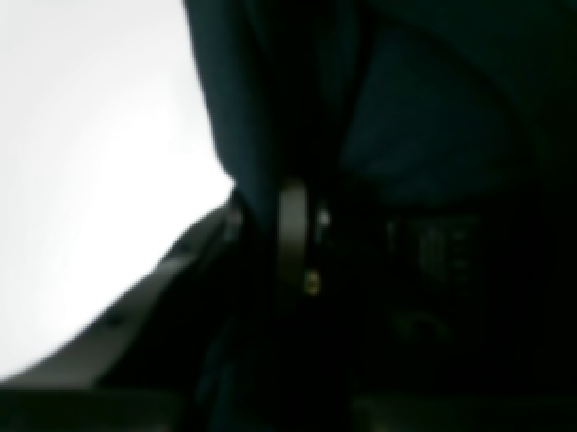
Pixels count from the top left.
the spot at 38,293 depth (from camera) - 12.9 centimetres
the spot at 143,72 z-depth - 11.6 centimetres
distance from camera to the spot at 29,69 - 12.4 centimetres
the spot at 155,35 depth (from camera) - 11.5 centimetres
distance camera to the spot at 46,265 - 12.8 centimetres
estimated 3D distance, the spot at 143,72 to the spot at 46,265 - 8.8 centimetres
